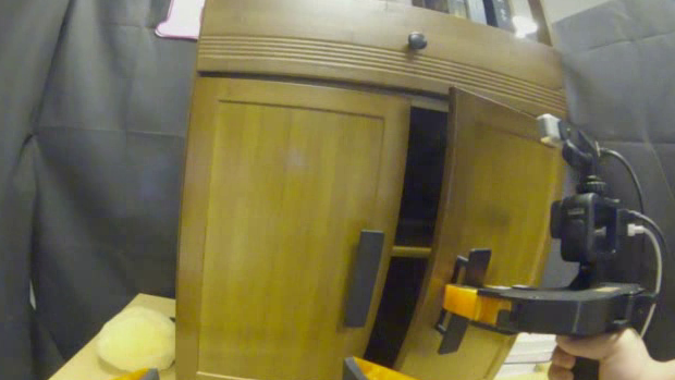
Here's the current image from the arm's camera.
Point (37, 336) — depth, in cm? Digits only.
70.4
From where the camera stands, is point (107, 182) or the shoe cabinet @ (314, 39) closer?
shoe cabinet @ (314, 39)
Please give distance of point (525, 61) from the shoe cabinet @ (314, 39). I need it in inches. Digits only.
13.3
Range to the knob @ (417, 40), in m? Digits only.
0.428
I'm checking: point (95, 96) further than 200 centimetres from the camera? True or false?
false
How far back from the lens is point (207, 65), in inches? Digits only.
15.7
